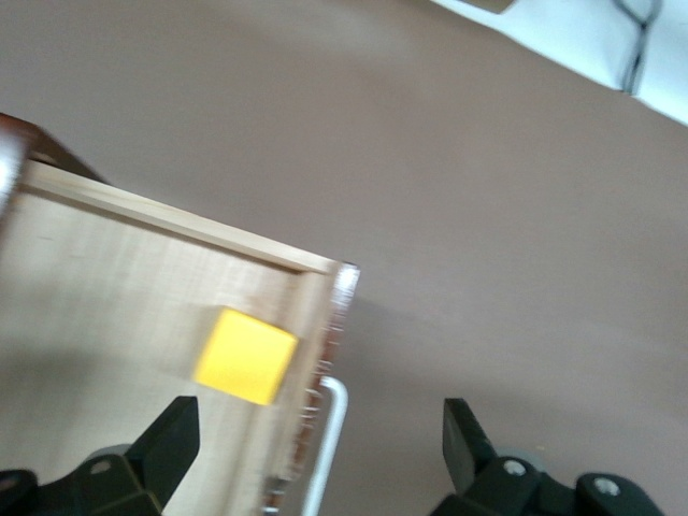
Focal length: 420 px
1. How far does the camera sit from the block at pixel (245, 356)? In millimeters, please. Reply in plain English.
The camera sees the block at pixel (245, 356) at a depth of 264 mm.
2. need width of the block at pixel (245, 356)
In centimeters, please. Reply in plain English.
The block at pixel (245, 356) is approximately 5.3 cm in width.
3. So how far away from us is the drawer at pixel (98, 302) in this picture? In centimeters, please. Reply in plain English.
In camera coordinates, the drawer at pixel (98, 302) has a depth of 28.3 cm.
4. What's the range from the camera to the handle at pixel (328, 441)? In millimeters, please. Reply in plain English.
The z-distance from the camera to the handle at pixel (328, 441) is 435 mm.
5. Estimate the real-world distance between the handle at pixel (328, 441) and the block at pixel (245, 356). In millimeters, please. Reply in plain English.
The segment joining the handle at pixel (328, 441) and the block at pixel (245, 356) has a length of 219 mm.
